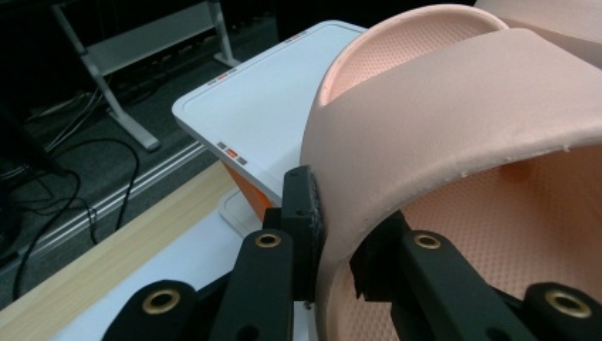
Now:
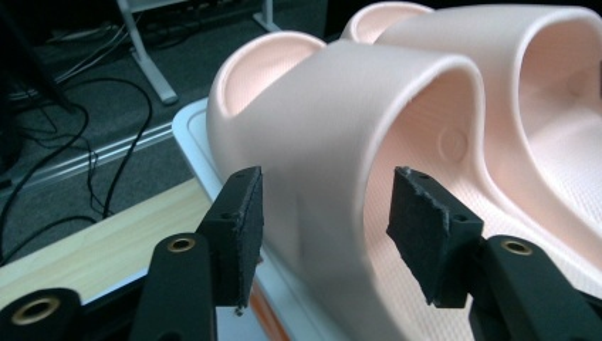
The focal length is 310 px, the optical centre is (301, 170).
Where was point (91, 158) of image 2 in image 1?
[90, 214]
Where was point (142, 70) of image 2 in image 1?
[122, 125]
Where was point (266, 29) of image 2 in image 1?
[228, 65]
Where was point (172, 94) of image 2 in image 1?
[154, 140]
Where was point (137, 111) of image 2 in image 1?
[124, 163]
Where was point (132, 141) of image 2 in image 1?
[126, 190]
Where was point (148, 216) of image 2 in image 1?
[161, 213]
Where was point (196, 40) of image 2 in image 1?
[166, 89]
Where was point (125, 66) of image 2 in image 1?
[105, 125]
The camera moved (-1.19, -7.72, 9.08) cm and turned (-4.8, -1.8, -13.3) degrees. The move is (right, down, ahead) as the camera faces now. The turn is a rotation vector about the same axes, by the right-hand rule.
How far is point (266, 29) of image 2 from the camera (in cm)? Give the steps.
Match in image 1: (228, 65)
Lens distortion: small
With the camera's turn undone = (228, 65) rotated by (4.8, 1.8, 13.3) degrees = (266, 23)
Disparity in y = 23 - 29 = -6 px, too small to triangulate
Estimated depth ≈ 186.7 cm
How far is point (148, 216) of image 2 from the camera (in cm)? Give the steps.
Match in image 1: (161, 213)
Lens distortion: small
With the camera's turn undone = (161, 213) rotated by (4.8, 1.8, 13.3) degrees = (170, 155)
Disparity in y = 155 - 216 = -61 px
Pixels from centre = 155 - 170 = -15 px
Depth = (focal length · move down - pixels from centre · move ahead) / disparity = (310 · (-7.72) - (-15) · 9.08) / (-61) = (-2393.2 - (-136.2)) / (-61) = -2257 / (-61) = 37.0 cm
